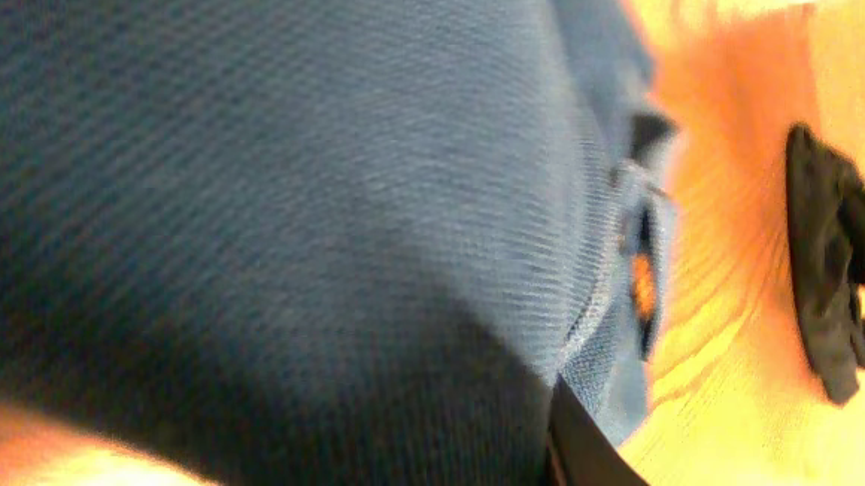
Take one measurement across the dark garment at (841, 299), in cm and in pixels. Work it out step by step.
Actual size ~ 31.0 cm
Endpoints: (839, 154), (844, 402)
Size in pixels = sqrt((844 - 839)**2 + (402 - 154)**2) = 248 px
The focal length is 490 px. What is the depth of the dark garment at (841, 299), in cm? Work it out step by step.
Depth = focal length * actual size / size in pixels = 490 * 31.0 / 248 = 61.2 cm
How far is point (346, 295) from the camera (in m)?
0.086
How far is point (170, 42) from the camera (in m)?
0.078
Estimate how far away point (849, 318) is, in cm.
57.3
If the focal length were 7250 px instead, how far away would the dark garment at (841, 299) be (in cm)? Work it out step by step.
Depth = focal length * actual size / size in pixels = 7250 * 31.0 / 248 = 906.2 cm
